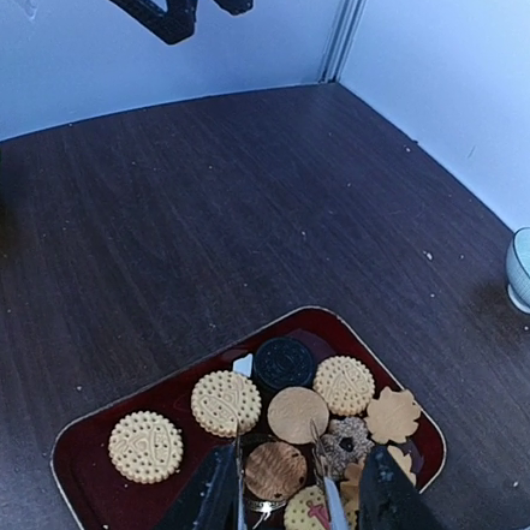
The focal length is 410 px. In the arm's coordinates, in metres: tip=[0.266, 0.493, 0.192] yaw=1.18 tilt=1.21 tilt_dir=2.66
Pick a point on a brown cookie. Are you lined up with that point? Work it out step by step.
Brown cookie: at (277, 465)
Spot straight below the gripper: (233, 526)
Offset right in the picture ≈ 0.026 m
Offset up in the picture ≈ 0.042 m
Picture right, in the arm's axes = (cos(yaw), sin(yaw)) = (cos(1.18), sin(1.18)) = (0.381, 0.925)
Picture up, in the arm's axes = (-sin(yaw), cos(yaw)) = (-0.925, 0.381)
Move = offset right × picture right + offset up × picture up = 0.026 × (0.381, 0.925) + 0.042 × (-0.925, 0.381) = (-0.029, 0.040) m
New position = tip + move = (0.266, 0.493) + (-0.029, 0.040) = (0.237, 0.533) m
Length of the move = √((-0.029)² + 0.040²) = 0.049 m
Lined up (within 0.02 m)? 0.049 ≥ 0.02, so no
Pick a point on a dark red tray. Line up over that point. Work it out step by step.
Dark red tray: at (108, 506)
Spot straight below the gripper: (233, 526)
Offset right in the picture ≈ -0.078 m
Offset up in the picture ≈ 0.001 m
Picture right, in the arm's axes = (cos(yaw), sin(yaw)) = (cos(1.18), sin(1.18)) = (0.381, 0.925)
Picture up, in the arm's axes = (-sin(yaw), cos(yaw)) = (-0.925, 0.381)
Move = offset right × picture right + offset up × picture up = -0.078 × (0.381, 0.925) + 0.001 × (-0.925, 0.381) = (-0.031, -0.072) m
New position = tip + move = (0.266, 0.493) + (-0.031, -0.072) = (0.235, 0.421) m
Length of the move = √((-0.031)² + (-0.072)²) = 0.078 m
Already lined up (within 0.02 m)? 0.078 ≥ 0.02, so no
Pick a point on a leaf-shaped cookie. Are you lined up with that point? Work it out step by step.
Leaf-shaped cookie: at (394, 414)
Spot straight below the gripper: (233, 526)
Offset right in the picture ≈ 0.109 m
Offset up in the picture ≈ 0.081 m
Picture right, in the arm's axes = (cos(yaw), sin(yaw)) = (cos(1.18), sin(1.18)) = (0.381, 0.925)
Picture up, in the arm's axes = (-sin(yaw), cos(yaw)) = (-0.925, 0.381)
Move = offset right × picture right + offset up × picture up = 0.109 × (0.381, 0.925) + 0.081 × (-0.925, 0.381) = (-0.033, 0.132) m
New position = tip + move = (0.266, 0.493) + (-0.033, 0.132) = (0.233, 0.625) m
Length of the move = √((-0.033)² + 0.132²) = 0.136 m
Lined up (within 0.02 m)? 0.136 ≥ 0.02, so no
